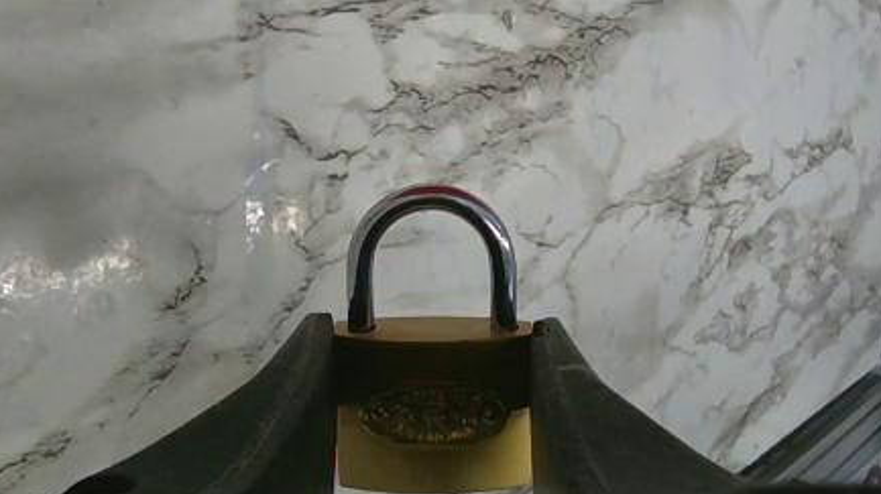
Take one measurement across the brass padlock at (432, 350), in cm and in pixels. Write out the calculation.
Real span: about 5.7 cm
Edge pixels: (432, 186), (432, 492)
Span in the image = 492 - 186 = 306 px
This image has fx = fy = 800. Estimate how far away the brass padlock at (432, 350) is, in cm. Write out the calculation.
Depth = focal length * real span / span in the image = 800 * 5.7 / 306 = 14.9 cm
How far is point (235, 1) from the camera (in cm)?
20.0
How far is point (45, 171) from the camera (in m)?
0.177
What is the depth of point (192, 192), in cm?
20.3
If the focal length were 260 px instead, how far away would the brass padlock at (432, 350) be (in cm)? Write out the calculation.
Depth = focal length * real span / span in the image = 260 * 5.7 / 306 = 4.8 cm
